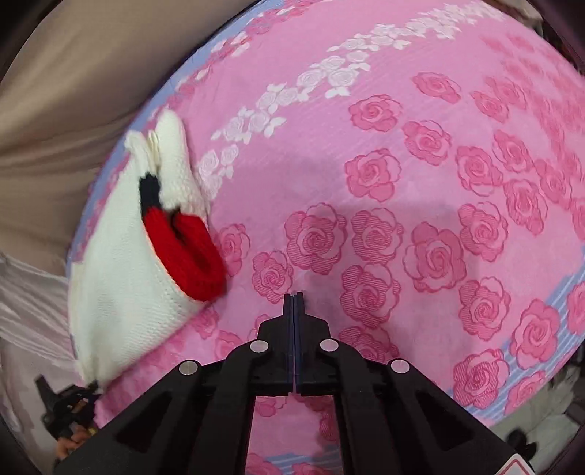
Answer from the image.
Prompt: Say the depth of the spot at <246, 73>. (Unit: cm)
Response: 21.7cm.

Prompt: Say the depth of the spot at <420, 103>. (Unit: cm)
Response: 11.6cm.

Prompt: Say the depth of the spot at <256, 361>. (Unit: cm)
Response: 7.1cm.

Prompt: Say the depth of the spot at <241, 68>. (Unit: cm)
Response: 22.7cm.

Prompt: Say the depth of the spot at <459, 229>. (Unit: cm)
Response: 9.5cm.

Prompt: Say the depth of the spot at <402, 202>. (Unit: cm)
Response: 11.2cm.

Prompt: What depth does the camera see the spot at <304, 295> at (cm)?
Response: 12.7cm.

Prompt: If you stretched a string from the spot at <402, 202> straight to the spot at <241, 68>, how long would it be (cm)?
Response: 27.4cm.

